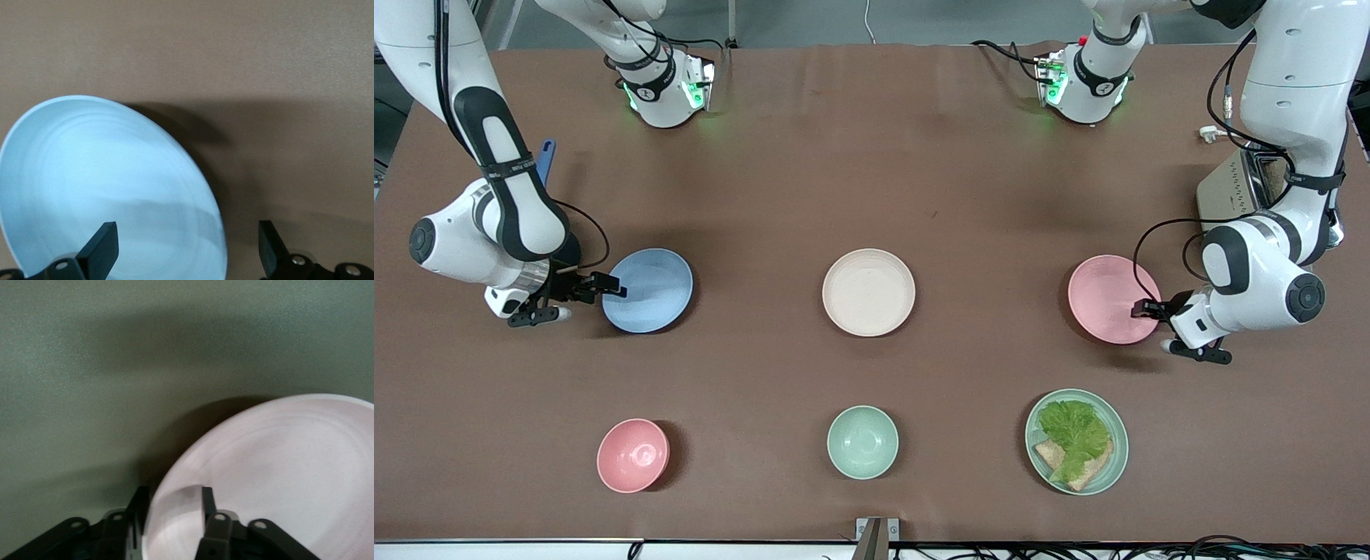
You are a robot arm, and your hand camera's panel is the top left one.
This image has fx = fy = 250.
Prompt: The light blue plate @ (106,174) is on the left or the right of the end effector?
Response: left

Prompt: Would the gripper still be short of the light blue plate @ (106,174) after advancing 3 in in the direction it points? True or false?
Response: false

